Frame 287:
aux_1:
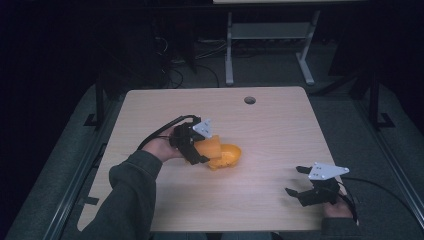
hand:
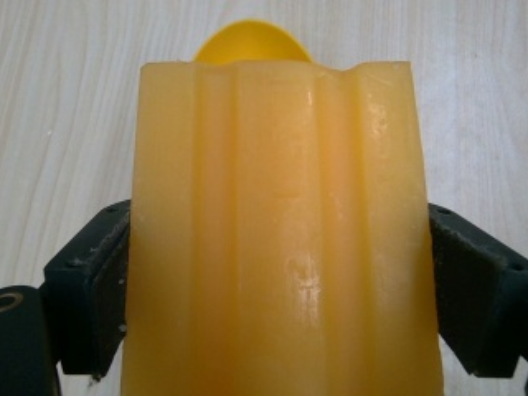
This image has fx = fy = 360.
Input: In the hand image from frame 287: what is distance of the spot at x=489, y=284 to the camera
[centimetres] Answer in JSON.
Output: {"value_cm": 6.9}
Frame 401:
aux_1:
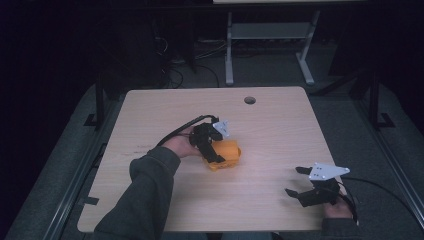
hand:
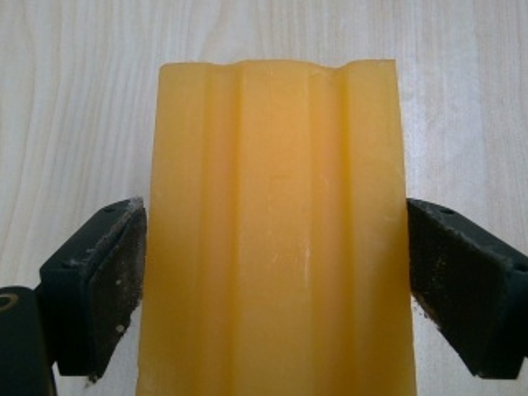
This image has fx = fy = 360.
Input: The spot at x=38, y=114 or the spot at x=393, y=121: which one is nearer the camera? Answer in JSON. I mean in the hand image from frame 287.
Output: {"value": "spot at x=393, y=121"}
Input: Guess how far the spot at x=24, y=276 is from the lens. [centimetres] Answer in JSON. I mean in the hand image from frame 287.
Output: {"value_cm": 22.2}
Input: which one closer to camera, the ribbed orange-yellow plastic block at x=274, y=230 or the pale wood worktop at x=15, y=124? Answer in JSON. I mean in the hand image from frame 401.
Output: {"value": "ribbed orange-yellow plastic block"}
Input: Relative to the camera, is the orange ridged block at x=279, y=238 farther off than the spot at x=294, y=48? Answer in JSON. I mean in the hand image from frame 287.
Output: {"value": false}
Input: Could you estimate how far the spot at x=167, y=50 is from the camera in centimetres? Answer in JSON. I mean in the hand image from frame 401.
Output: {"value_cm": 20.5}
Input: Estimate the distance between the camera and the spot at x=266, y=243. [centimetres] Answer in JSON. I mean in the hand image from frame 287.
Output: {"value_cm": 7.6}
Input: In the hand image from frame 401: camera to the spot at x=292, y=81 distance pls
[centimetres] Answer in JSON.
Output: {"value_cm": 8.8}
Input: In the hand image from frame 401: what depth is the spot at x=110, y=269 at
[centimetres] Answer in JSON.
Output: {"value_cm": 7.0}
